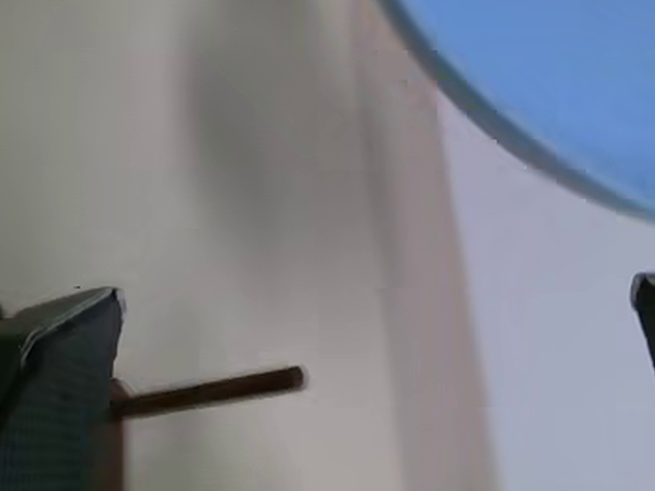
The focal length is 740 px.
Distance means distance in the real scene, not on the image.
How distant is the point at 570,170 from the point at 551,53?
64 mm

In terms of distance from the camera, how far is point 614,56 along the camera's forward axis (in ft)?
0.72

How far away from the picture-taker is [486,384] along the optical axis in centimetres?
68.3

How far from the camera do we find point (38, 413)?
0.234 feet

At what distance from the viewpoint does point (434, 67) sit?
0.18 meters

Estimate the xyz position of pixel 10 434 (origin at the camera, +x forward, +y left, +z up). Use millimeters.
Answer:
(65, 29, -17)

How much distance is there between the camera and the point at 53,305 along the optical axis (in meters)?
0.09

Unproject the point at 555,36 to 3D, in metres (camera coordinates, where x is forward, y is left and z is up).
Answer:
(0.215, -0.066, 0.061)

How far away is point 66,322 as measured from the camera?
0.264 feet

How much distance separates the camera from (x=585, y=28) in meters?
0.22

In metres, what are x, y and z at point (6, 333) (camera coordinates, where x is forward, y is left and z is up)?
(0.074, 0.033, -0.009)

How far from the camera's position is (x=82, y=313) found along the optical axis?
0.09 meters

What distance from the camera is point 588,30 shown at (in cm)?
22.1
